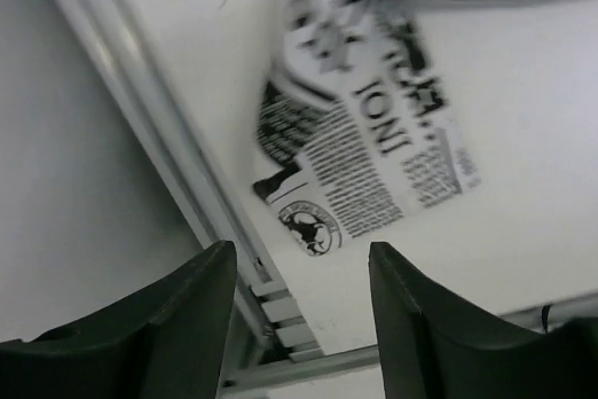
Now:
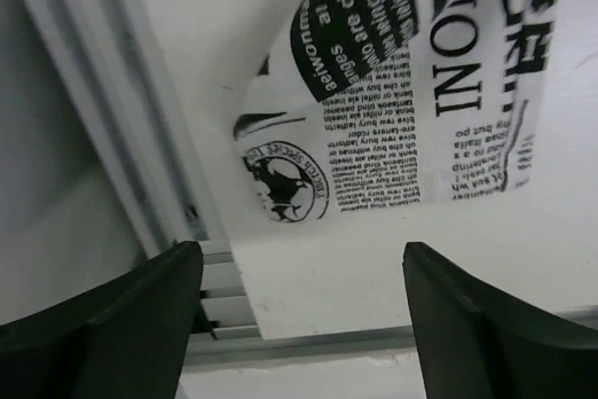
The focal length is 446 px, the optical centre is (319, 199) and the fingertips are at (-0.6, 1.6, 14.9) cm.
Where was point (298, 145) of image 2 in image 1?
[308, 200]
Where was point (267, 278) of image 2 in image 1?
[316, 303]
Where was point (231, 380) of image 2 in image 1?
[308, 392]
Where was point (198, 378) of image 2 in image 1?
[283, 393]
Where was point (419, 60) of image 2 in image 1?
[360, 126]
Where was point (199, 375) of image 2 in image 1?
[283, 390]
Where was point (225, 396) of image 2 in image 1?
out of view
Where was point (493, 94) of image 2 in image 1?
[416, 132]
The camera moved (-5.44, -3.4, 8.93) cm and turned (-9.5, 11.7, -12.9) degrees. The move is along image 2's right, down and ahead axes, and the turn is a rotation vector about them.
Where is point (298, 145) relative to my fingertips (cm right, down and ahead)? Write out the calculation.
In image 1: (308, 200)
Lens distortion: small
Without the rotation = (308, 200) rotated by (9.5, -11.7, 12.9) degrees = (223, 112)
Parallax in x = 223 - 298 = -75 px
Pixels from centre = 223 - 319 = -96 px
Depth = (focal length * move right - pixels from centre * move ahead) / parallax = (446 * (-5.44) - (-96) * 8.93) / (-75) = (-2426.24 - (-857.28)) / (-75) = -1568.96 / (-75) = 20.9 cm
Right of the camera = (x - centre x) * depth / focal length = (298 - 319) * 20.9 / 446 = -1.0 cm
Down from the camera = (y - centre y) * depth / focal length = (145 - 199) * 20.9 / 446 = -2.5 cm
Offset = (right, down, depth) - fingertips = (-1.0, -2.5, 20.9) - (-0.6, 1.6, 14.9) = (-0.4, -4.1, 6.0) cm
Between the fingers? no
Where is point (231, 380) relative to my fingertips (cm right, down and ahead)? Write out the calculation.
In image 1: (308, 392)
Lens distortion: small
Without the rotation = (308, 392) rotated by (9.5, -11.7, 12.9) degrees = (184, 298)
Parallax in y = 298 - 380 = -82 px
Pixels from centre = 298 - 199 = 99 px
Depth = (focal length * move down - pixels from centre * move ahead) / parallax = (446 * (-3.4) - 99 * 8.93) / (-82) = (-1516.4 - 884.07) / (-82) = -2400.47 / (-82) = 29.3 cm
Right of the camera = (x - centre x) * depth / focal length = (231 - 319) * 29.3 / 446 = -5.8 cm
Down from the camera = (y - centre y) * depth / focal length = (380 - 199) * 29.3 / 446 = 11.9 cm
Offset = (right, down, depth) - fingertips = (-5.8, 11.9, 29.3) - (-0.6, 1.6, 14.9) = (-5.2, 10.3, 14.4) cm
Between the fingers? no
